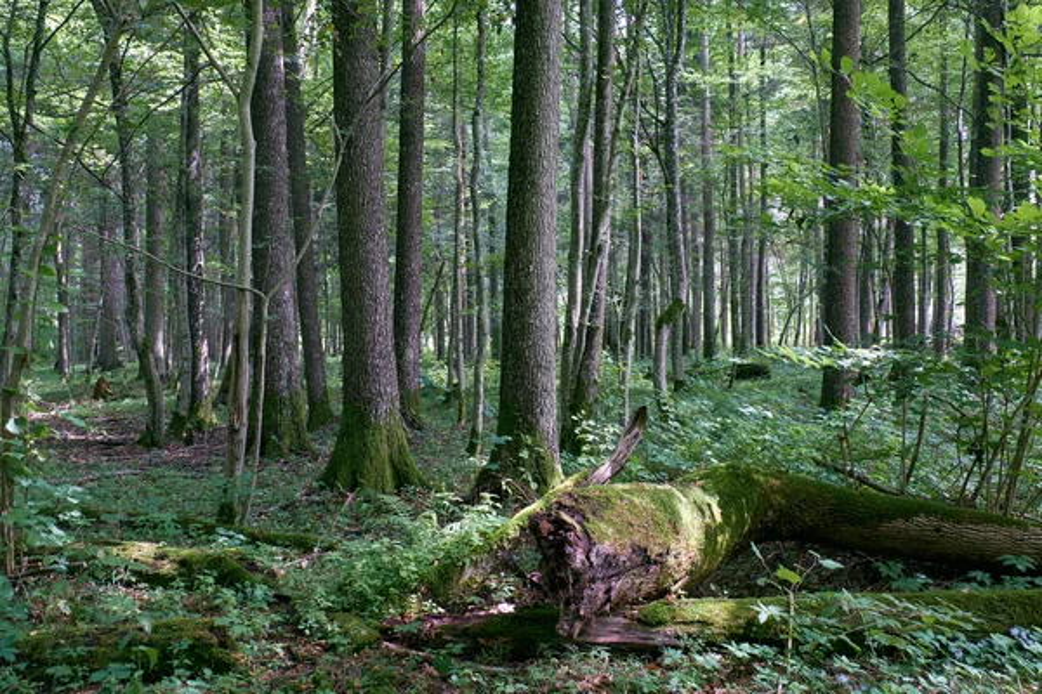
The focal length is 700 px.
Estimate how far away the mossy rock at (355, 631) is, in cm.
424.6
